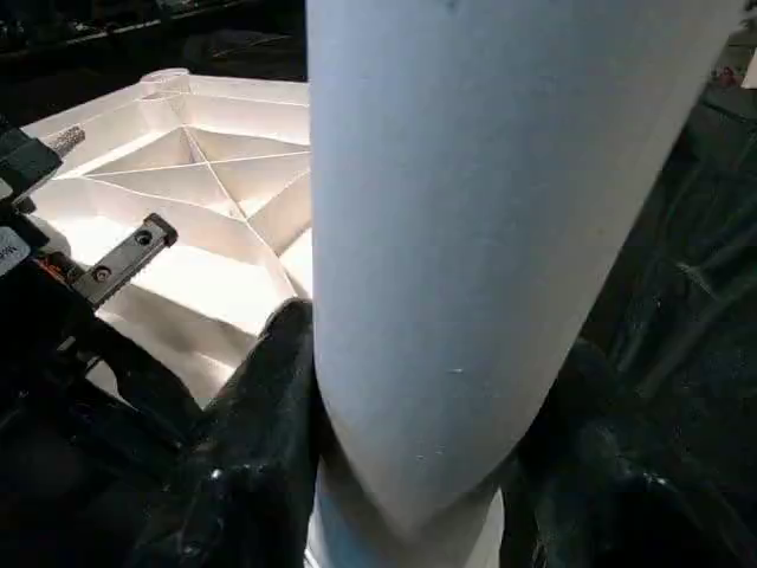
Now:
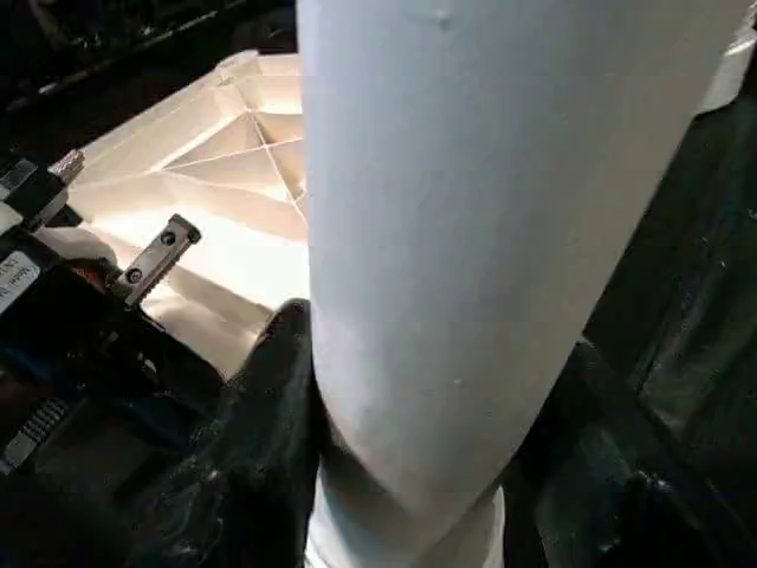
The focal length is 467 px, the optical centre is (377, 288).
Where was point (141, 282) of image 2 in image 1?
[109, 281]
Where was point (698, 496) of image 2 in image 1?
on the gripper
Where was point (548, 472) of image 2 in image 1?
on the gripper
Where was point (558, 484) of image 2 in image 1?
on the gripper
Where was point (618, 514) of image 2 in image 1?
on the gripper
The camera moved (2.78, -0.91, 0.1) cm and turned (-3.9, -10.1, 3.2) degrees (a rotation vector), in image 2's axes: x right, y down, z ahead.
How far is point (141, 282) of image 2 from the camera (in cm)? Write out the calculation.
Same point in image 1: (109, 281)
Lens distortion: small
Corrected for the turn = (109, 281) rotated by (3.9, 10.1, -3.2) degrees = (208, 263)
Parallax in x = 208 - 141 = 67 px
Pixels from centre = 208 - 377 = -169 px
Depth = (focal length * move right - pixels from centre * move ahead) / parallax = (467 * 2.78 - (-169) * 0.1) / 67 = (1298.26 - (-16.9)) / 67 = 1315.16 / 67 = 19.6 cm
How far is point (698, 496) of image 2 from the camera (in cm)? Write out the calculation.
Same point in image 1: it moves with the camera, so can't triangulate
Depth: about 5.5 cm
